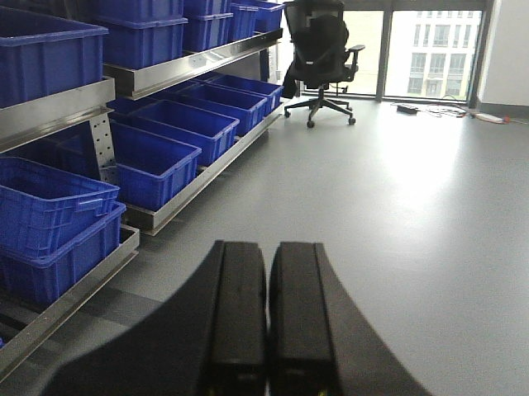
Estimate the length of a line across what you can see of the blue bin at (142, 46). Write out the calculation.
Physical size ~ 14.9 cm
Edge pixels: (142, 22), (142, 68)
Size in pixels = 68 - 22 = 46 px
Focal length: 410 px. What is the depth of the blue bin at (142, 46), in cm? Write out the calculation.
Depth = focal length * physical size / size in pixels = 410 * 14.9 / 46 = 132.8 cm
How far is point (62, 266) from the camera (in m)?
1.113
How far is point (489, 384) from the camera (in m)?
1.131
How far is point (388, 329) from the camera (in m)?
1.315
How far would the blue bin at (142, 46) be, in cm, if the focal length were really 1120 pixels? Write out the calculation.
Depth = focal length * physical size / size in pixels = 1120 * 14.9 / 46 = 362.8 cm
